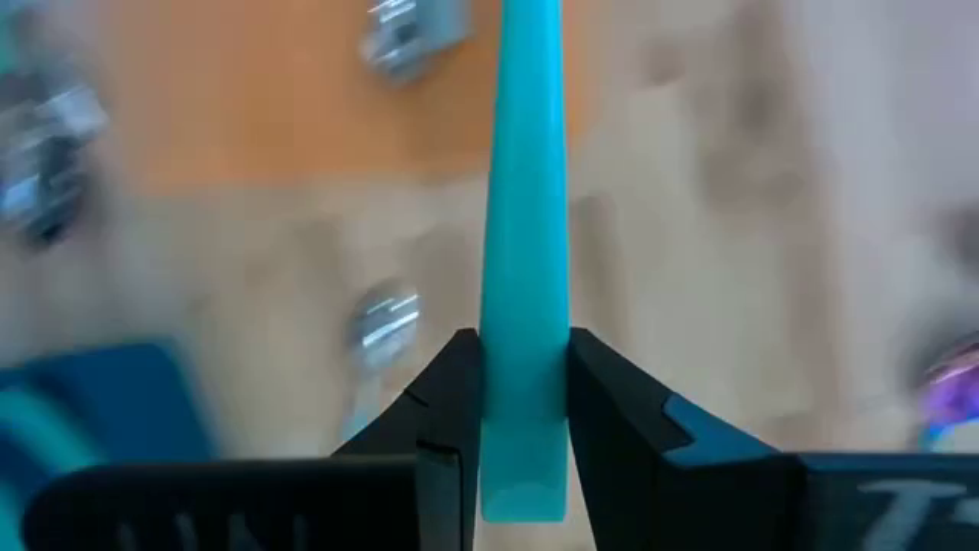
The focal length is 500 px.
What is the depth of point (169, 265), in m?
0.28
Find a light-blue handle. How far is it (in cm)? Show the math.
Pixel: (525, 326)
Opposite edges: (484, 260), (566, 260)
Span in the image = 566 - 484 = 82 px
Real span ≈ 1.7 cm
Distance = focal length × real span / span in the image = 500 × 1.7 / 82 = 10.4 cm
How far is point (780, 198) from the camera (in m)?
0.24
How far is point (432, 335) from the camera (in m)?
0.27
